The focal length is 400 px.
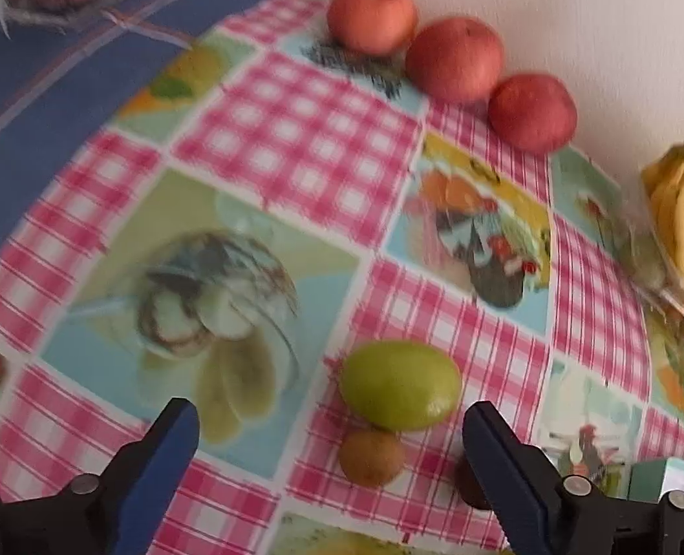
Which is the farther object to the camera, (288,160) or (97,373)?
(288,160)

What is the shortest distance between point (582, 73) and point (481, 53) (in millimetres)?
142

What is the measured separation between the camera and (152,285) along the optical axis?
16.4 cm

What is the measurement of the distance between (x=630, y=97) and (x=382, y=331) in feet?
1.176

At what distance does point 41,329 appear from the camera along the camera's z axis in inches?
5.42

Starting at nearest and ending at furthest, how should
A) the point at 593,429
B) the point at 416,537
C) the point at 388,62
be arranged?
the point at 416,537
the point at 593,429
the point at 388,62

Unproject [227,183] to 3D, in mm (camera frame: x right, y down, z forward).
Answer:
(-59, -49, 197)

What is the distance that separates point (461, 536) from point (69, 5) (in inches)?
17.81

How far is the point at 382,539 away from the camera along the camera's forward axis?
0.149 m

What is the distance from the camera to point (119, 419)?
5.36 inches

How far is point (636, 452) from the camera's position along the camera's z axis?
0.217 m

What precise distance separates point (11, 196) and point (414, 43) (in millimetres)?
296

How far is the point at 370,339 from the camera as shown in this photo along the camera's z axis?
188 mm

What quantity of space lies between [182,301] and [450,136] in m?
0.222

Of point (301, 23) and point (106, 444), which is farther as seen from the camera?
point (301, 23)

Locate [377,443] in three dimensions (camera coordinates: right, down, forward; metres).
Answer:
(0.015, 0.065, 0.147)

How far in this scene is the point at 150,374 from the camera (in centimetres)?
14.9

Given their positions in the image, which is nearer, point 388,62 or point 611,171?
point 388,62

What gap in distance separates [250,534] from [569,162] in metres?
0.401

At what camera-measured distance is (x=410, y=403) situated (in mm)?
146

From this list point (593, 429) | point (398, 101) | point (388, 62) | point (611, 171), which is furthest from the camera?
point (611, 171)

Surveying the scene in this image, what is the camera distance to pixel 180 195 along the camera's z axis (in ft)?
0.611

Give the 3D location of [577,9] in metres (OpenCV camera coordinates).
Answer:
(0.217, -0.247, 0.254)
